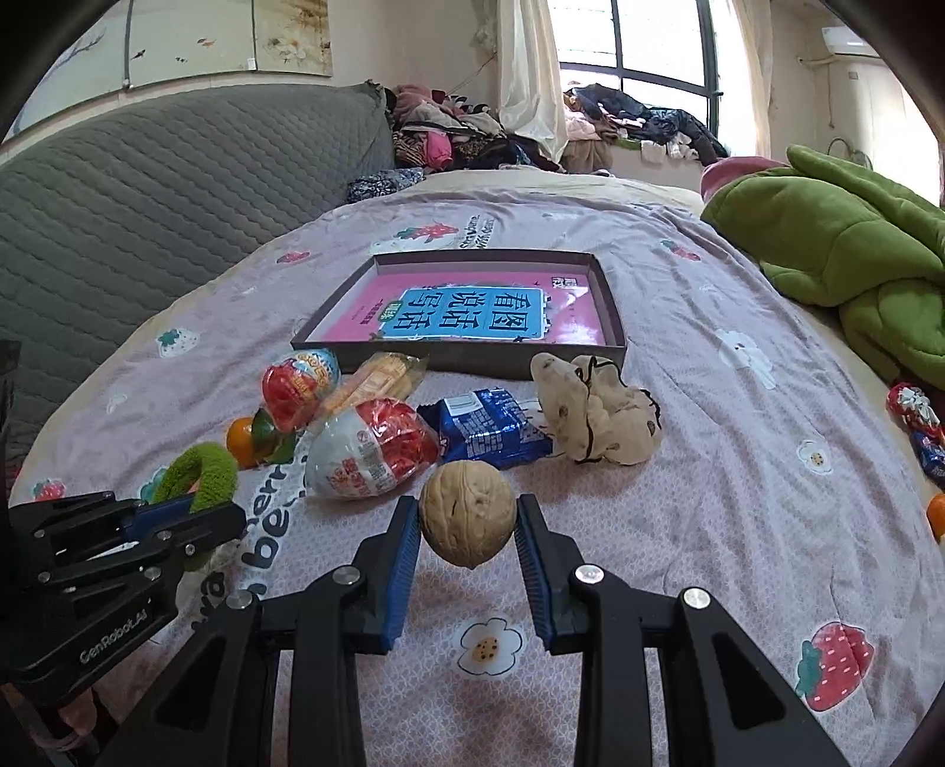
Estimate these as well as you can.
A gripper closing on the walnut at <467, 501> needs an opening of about 3.0 cm.
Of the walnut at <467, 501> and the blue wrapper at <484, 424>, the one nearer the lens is the walnut.
